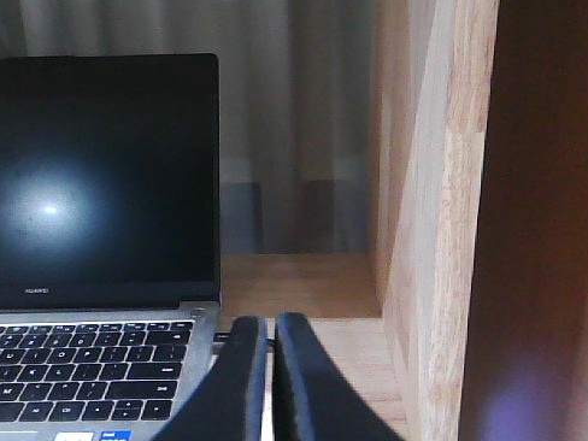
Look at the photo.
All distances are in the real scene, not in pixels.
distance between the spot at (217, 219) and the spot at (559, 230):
26.5 cm.
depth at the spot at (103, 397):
39.5 cm.
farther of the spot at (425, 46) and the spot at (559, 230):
The spot at (559, 230).
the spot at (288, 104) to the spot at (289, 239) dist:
14.9 cm.
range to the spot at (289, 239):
66.4 cm.
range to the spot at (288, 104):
64.0 cm.
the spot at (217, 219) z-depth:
50.8 cm.
